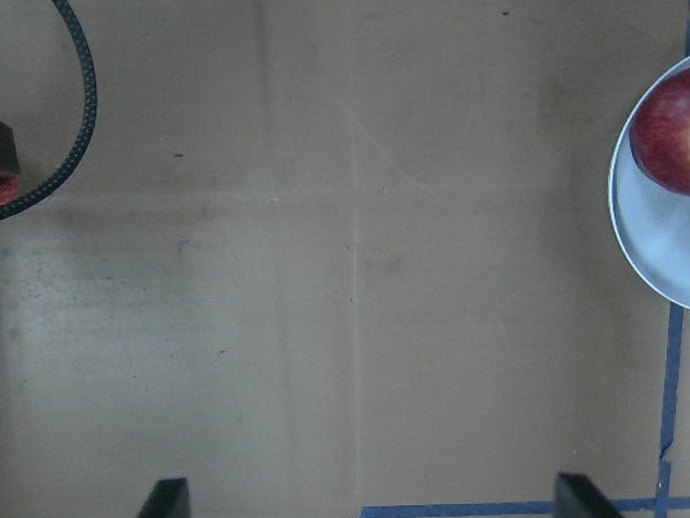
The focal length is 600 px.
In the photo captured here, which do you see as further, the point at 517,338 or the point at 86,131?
the point at 517,338

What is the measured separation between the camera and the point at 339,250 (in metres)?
0.419

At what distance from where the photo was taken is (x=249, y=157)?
1.339 feet

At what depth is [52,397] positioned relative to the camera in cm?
42.3

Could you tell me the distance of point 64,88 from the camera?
1.303ft

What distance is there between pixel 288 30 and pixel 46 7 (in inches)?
6.30

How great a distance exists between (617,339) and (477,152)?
0.558 feet

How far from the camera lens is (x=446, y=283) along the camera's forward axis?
42.5 centimetres

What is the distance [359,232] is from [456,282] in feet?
0.256

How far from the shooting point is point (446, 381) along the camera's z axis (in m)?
0.435

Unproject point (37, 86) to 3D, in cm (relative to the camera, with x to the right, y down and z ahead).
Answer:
(-20.6, -11.6, 39.6)

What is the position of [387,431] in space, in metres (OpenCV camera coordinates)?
(0.031, 0.127, 0.438)

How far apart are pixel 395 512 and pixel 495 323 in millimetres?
162

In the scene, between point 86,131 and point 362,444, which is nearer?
point 86,131

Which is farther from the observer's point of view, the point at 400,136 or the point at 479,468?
the point at 479,468

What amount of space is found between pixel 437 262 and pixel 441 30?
6.13 inches

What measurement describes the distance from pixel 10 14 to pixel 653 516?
0.583m

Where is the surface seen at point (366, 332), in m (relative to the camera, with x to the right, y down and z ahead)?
(0.016, 0.053, 0.427)

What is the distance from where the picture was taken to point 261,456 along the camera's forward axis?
43.6 centimetres

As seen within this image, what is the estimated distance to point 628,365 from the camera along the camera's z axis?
43.9 centimetres

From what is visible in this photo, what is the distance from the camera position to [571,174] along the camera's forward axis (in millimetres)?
419
